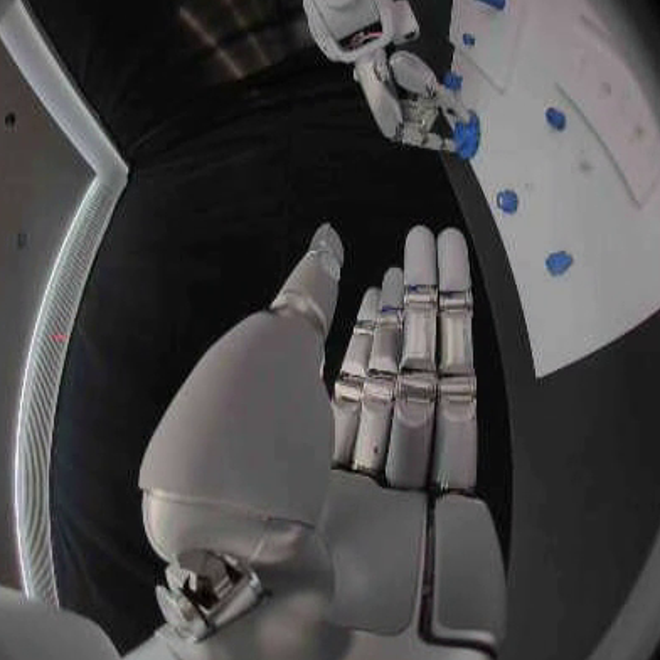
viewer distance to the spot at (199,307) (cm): 70.0
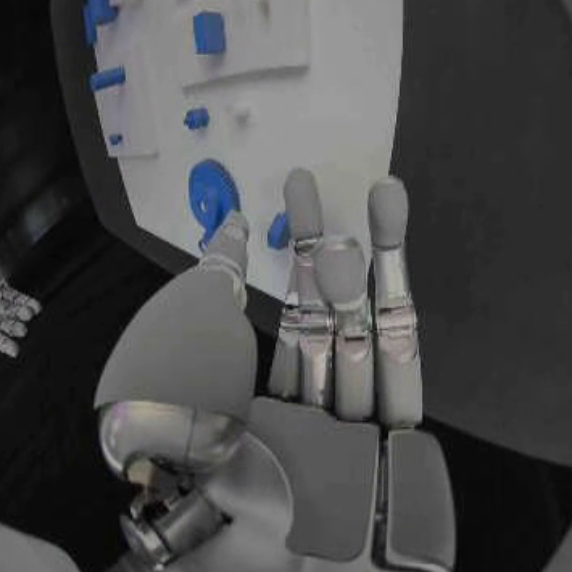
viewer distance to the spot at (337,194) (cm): 13.8
